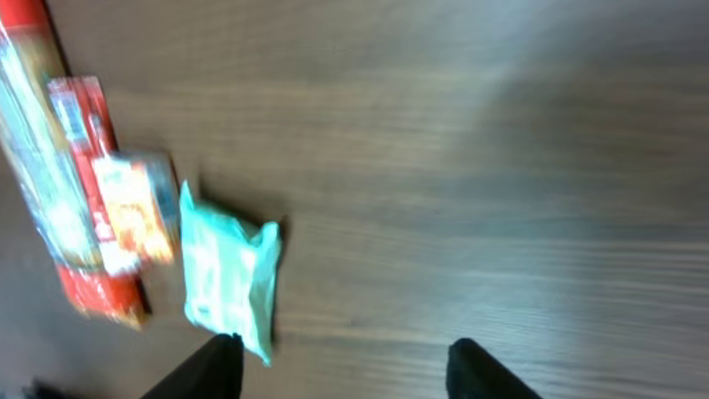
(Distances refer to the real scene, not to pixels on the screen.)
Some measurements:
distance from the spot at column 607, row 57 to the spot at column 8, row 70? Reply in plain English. ~14.1 inches
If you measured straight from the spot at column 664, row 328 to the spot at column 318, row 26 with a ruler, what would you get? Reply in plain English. Roughly 9.0 inches in a straight line.
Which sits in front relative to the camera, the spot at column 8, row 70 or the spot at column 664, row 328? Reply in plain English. It looks like the spot at column 664, row 328 is nearer.
